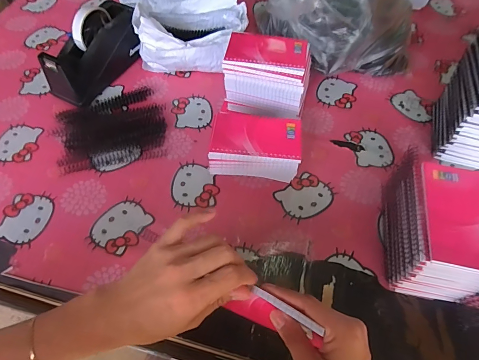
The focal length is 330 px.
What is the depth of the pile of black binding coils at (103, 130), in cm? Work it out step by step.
Endpoints: (58, 160), (167, 127)
Real size ≈ 20.1 cm
Apparent size = √((167 − 58)² + (160 − 127)²) = 114 px
Depth = focal length × real size ÷ apparent size = 330 × 20.1 ÷ 114 = 58.2 cm
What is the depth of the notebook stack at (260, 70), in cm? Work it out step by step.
Endpoints: (221, 66), (310, 66)
Real size ≈ 15.5 cm
Apparent size = 310 − 221 = 89 px
Depth = focal length × real size ÷ apparent size = 330 × 15.5 ÷ 89 = 57.5 cm
